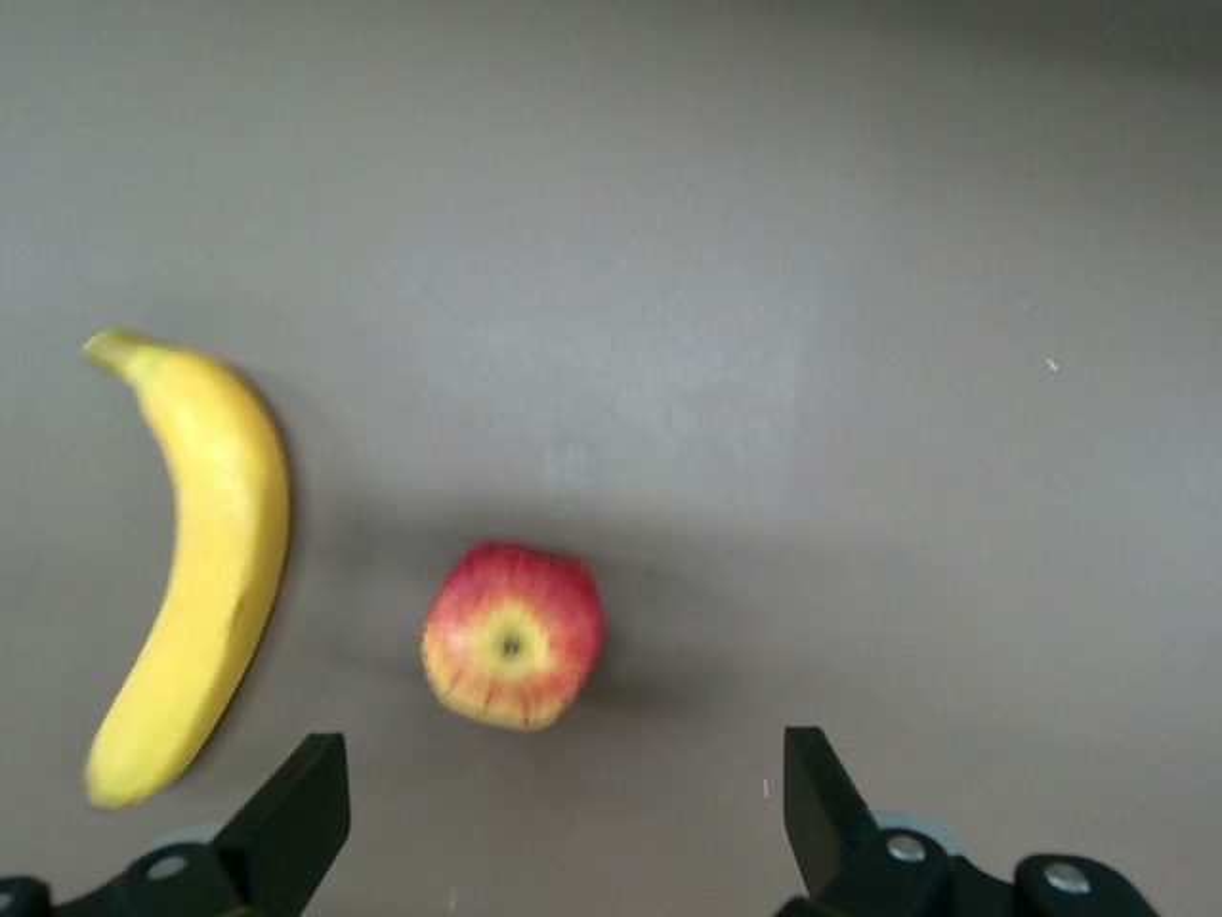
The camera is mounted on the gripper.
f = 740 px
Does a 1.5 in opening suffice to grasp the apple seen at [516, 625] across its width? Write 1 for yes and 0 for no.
0

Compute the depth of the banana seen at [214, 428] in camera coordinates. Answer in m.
0.287

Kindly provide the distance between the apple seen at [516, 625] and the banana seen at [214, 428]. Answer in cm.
14.3

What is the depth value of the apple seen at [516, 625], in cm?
26.4

